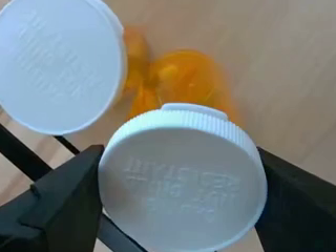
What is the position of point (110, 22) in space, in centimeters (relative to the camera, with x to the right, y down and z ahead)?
(-1.6, -2.9, 9.3)

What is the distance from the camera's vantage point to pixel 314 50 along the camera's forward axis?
15.5cm

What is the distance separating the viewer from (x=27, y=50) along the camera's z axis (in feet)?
0.32

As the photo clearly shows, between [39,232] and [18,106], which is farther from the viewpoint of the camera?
[18,106]

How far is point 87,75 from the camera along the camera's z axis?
0.10m

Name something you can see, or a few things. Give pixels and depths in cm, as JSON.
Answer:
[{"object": "orange medicine bottle", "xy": [181, 179], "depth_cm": 9.0}]

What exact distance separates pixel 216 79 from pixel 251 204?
0.265ft

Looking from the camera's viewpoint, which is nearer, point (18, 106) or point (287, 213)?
point (287, 213)

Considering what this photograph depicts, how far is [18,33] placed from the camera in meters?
0.10

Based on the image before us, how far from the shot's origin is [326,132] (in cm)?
16.3

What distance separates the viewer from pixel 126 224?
98mm

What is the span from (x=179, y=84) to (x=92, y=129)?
5.3cm

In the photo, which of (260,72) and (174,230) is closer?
(174,230)

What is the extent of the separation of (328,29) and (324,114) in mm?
38

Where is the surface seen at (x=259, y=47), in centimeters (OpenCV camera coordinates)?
(4.2, -3.6, 15.8)

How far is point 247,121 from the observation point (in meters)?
0.16

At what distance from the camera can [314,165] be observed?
0.31 meters

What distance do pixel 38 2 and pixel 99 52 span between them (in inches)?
0.88
